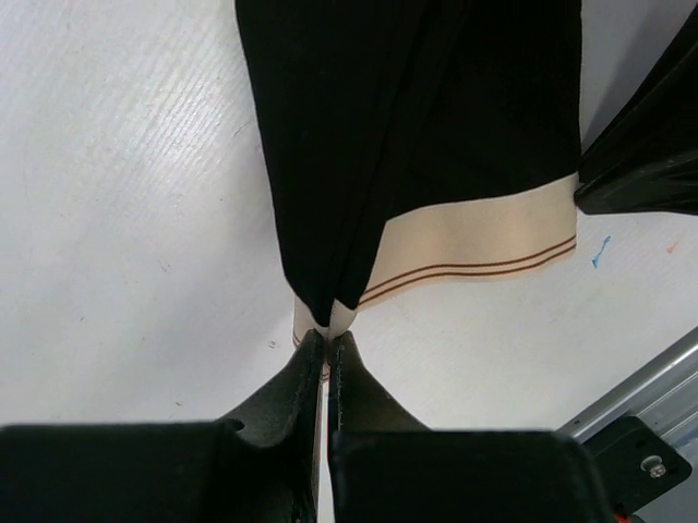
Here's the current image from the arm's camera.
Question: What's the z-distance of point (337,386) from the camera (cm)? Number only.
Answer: 9.3

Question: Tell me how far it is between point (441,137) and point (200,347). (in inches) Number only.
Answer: 5.6

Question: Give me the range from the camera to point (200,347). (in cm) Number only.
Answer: 20.0

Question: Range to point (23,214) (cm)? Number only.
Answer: 16.4

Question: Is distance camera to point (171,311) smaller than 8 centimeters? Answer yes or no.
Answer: No.

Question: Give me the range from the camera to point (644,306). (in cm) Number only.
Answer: 21.7

